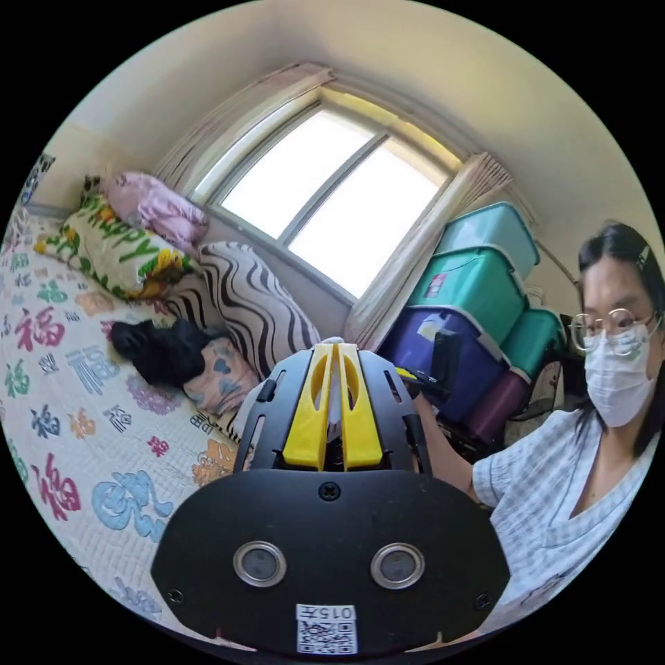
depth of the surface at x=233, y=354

Roughly 610 mm from the viewpoint.

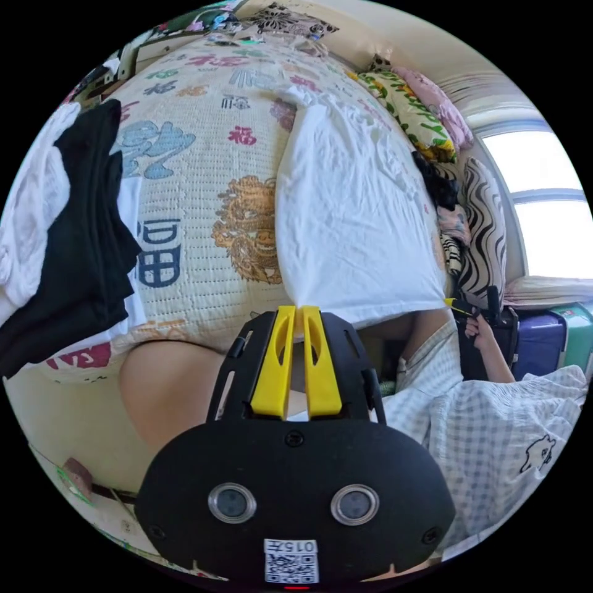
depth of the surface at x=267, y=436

Roughly 46 mm from the viewpoint.

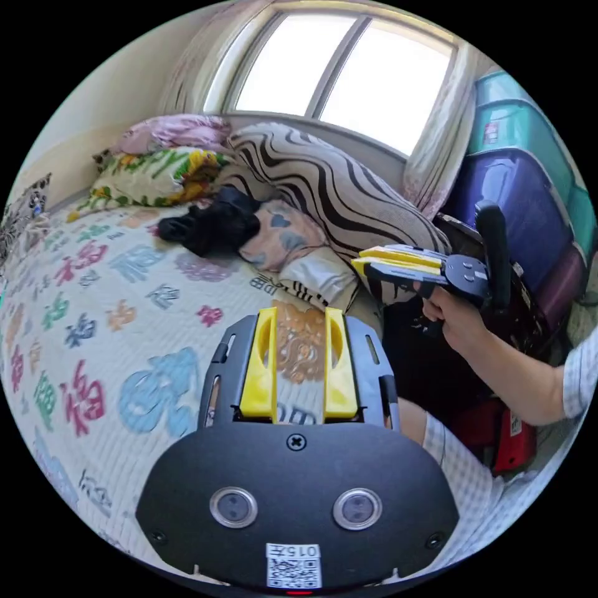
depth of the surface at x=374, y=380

Roughly 71 mm from the viewpoint.

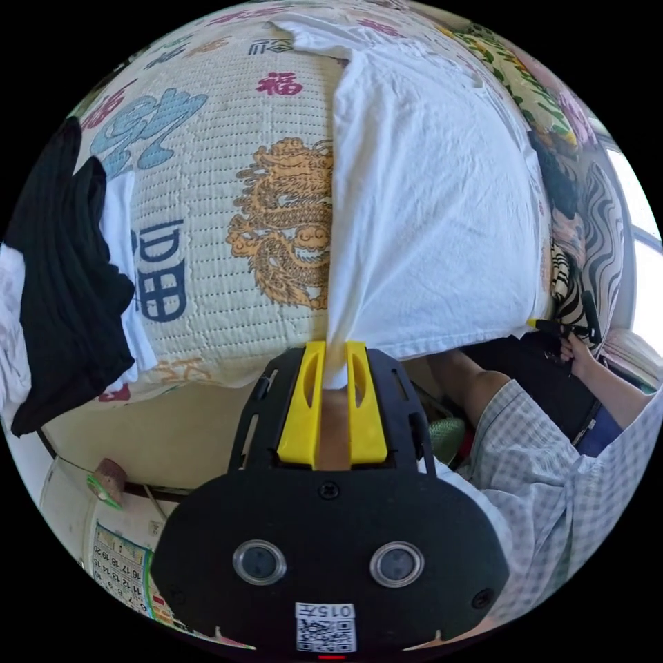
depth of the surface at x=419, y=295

Roughly 201 mm from the viewpoint.

